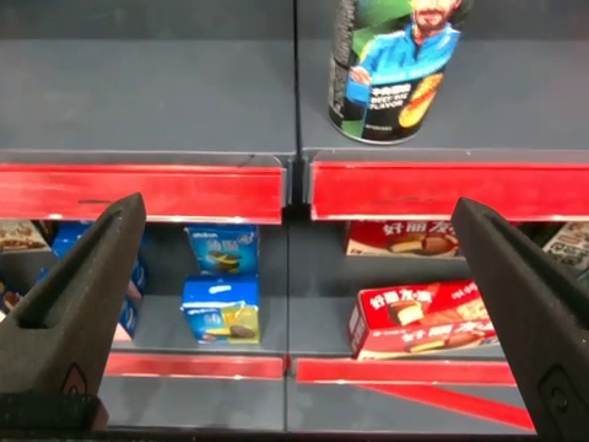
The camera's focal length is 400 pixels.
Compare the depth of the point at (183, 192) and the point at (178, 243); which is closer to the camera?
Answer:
That's the point at (183, 192).
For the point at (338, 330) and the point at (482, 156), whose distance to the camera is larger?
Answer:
That would be the point at (338, 330).
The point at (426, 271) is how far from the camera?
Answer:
Looks like 68.9 centimeters.
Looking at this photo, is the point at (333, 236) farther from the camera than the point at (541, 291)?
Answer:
yes
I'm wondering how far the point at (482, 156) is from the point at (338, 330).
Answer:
41.0 centimeters or so.
